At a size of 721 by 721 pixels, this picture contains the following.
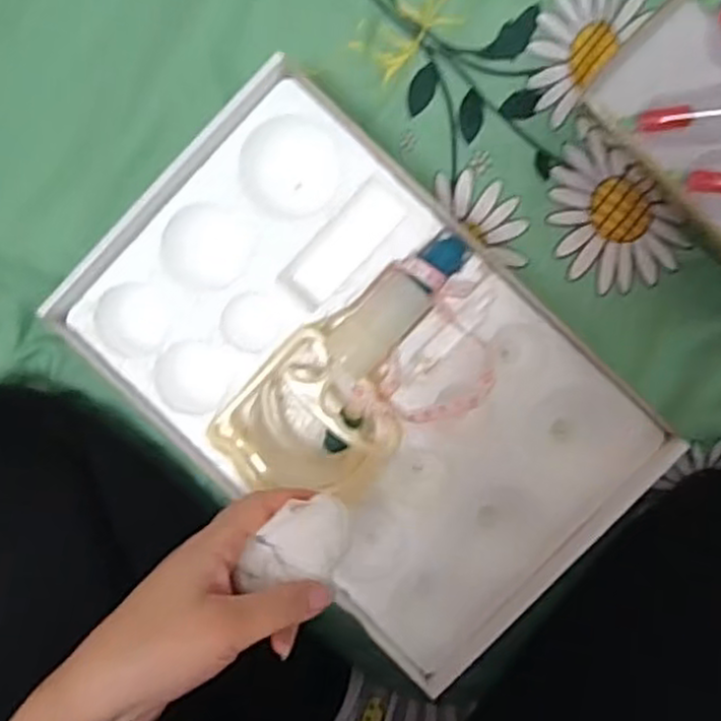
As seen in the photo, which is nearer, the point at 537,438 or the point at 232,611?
the point at 232,611

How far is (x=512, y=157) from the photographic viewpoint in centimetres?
50.9

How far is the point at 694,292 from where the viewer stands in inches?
19.88

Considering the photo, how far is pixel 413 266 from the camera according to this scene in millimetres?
442

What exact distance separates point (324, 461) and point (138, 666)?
210 millimetres

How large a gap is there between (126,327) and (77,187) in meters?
0.116

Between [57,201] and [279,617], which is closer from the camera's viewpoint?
[279,617]

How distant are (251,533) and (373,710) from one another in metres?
0.246

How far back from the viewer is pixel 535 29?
1.633 feet

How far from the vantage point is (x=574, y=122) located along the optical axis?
0.516 meters

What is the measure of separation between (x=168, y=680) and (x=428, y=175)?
356 mm

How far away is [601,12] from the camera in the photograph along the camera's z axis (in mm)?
491

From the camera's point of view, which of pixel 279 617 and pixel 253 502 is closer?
pixel 279 617

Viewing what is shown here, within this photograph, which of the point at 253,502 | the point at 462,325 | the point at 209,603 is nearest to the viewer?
the point at 209,603

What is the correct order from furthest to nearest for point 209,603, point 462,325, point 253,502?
point 462,325 → point 253,502 → point 209,603

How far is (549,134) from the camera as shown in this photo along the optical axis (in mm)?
514

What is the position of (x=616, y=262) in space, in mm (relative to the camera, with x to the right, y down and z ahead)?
(177, -67, 508)

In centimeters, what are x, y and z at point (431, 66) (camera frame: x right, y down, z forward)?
(4.8, -20.1, 50.4)

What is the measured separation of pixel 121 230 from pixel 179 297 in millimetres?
54

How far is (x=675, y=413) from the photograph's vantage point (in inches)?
19.71

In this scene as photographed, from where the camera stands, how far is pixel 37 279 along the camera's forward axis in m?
0.516

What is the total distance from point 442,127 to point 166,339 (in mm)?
236

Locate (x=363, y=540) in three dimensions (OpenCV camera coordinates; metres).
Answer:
(0.002, 0.123, 0.503)
